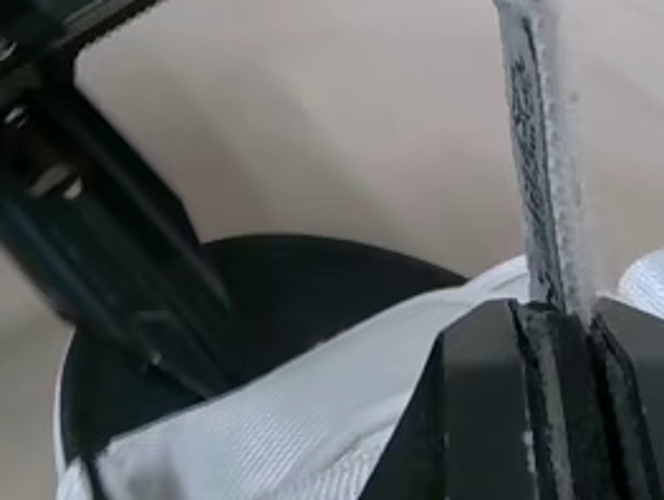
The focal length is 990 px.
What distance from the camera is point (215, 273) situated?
0.205m

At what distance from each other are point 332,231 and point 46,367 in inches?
3.02

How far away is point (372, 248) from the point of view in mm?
233

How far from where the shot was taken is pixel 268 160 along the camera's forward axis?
28.2 cm

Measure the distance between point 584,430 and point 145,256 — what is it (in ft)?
0.462

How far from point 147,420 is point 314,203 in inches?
3.61

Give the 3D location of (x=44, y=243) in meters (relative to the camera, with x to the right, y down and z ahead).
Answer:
(-0.053, -0.001, 0.194)

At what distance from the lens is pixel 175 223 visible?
0.203 meters

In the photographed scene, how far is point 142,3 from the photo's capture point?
20.6cm

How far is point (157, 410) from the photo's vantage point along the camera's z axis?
194 mm

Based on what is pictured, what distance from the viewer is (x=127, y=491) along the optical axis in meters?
0.155

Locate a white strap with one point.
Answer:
[523, 54]

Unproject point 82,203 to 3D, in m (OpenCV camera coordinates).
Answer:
(-0.048, -0.009, 0.200)

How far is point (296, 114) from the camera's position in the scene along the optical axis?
29.7 cm
